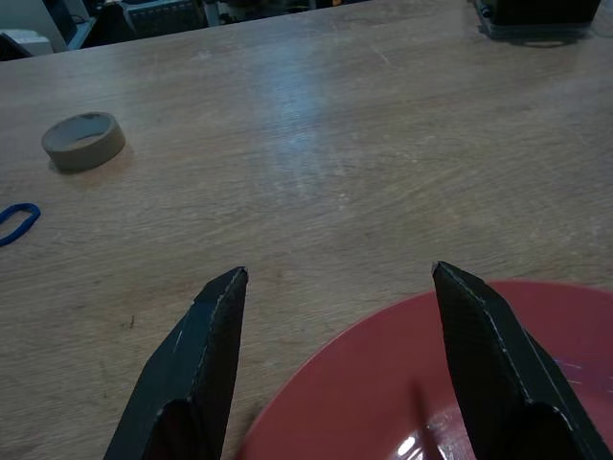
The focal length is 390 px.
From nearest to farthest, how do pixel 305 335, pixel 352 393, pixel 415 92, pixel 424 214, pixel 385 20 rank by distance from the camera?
pixel 352 393 → pixel 305 335 → pixel 424 214 → pixel 415 92 → pixel 385 20

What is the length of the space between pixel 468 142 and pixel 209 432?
23.7cm

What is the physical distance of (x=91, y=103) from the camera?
35.1cm

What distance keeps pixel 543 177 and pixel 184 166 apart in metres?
0.224

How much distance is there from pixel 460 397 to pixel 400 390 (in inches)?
2.04

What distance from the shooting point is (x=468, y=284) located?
91mm

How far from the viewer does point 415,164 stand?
24.2 centimetres

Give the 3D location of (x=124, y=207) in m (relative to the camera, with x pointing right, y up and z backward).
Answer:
(-0.115, 0.013, -0.242)

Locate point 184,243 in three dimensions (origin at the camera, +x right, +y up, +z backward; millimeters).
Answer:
(-69, -8, -214)

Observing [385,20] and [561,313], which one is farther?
[385,20]

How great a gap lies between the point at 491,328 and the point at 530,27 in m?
0.377

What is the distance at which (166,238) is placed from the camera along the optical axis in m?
0.218

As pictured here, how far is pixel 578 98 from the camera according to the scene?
27.6 centimetres

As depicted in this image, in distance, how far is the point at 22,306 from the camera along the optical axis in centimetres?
19.5

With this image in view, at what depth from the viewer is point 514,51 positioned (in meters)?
0.339

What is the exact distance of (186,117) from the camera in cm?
31.5

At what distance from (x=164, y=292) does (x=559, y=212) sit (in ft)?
0.673

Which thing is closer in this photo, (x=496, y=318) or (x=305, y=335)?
(x=496, y=318)

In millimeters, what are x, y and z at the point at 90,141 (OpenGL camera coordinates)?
(-153, 61, -271)

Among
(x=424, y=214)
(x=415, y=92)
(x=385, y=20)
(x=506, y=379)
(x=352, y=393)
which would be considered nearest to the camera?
(x=506, y=379)

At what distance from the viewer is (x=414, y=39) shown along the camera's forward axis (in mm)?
378

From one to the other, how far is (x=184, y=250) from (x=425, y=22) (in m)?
0.356

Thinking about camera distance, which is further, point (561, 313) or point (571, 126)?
point (571, 126)
